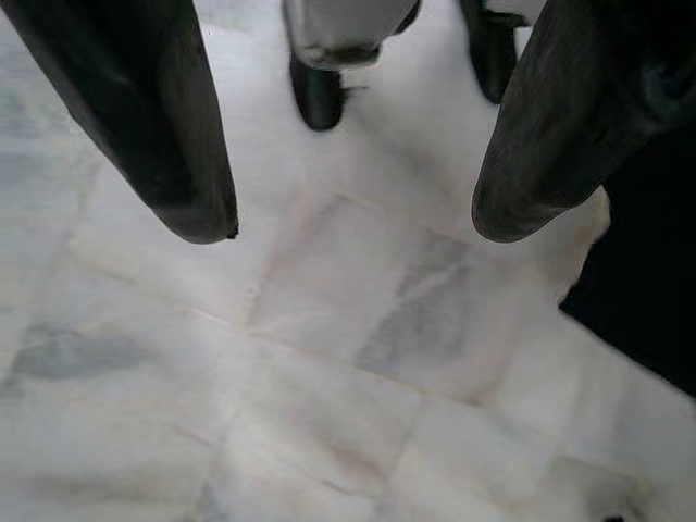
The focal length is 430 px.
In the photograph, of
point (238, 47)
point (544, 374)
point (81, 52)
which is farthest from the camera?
point (544, 374)

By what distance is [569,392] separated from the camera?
783 mm

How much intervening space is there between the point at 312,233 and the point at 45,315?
387 millimetres

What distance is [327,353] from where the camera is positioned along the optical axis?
0.659 meters

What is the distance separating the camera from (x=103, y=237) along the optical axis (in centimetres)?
59.1

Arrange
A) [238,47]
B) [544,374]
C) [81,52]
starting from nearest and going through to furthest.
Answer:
[81,52]
[238,47]
[544,374]

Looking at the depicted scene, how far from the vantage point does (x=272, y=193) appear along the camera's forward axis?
0.613 meters

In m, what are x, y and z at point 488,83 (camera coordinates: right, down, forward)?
(0.198, -0.263, 0.613)

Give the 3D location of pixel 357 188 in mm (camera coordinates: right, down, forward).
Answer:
(12, -116, 629)

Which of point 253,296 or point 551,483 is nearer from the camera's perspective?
point 253,296

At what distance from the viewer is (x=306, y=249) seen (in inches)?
24.90

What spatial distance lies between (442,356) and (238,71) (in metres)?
0.511

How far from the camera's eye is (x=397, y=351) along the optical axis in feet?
2.212

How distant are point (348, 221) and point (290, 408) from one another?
0.972 ft

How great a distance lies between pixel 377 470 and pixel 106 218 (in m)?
0.555

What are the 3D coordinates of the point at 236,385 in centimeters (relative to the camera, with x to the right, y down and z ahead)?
(-16.8, 17.4, 64.8)

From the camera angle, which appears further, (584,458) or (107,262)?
(584,458)

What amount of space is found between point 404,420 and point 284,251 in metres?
0.327

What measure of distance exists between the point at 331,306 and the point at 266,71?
340mm

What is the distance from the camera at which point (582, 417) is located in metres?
0.797

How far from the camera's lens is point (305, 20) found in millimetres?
277

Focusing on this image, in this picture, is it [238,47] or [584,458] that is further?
[584,458]

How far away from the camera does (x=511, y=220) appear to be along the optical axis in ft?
0.306
